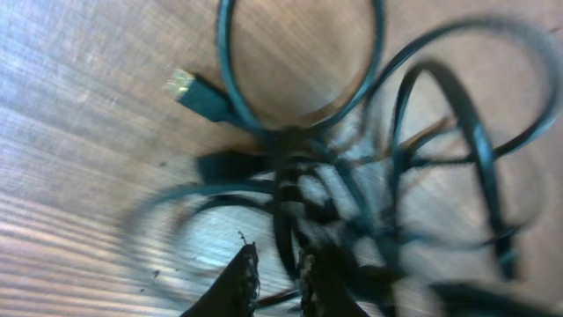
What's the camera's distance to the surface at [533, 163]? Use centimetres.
28.4 centimetres from the camera.

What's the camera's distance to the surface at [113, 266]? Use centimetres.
16.1 centimetres from the camera.

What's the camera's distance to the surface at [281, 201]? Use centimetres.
17.3 centimetres from the camera.

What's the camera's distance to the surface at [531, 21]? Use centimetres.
19.0 centimetres from the camera.

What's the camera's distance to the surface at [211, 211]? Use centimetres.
16.8 centimetres from the camera.

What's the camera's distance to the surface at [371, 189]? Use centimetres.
20.9 centimetres from the camera.

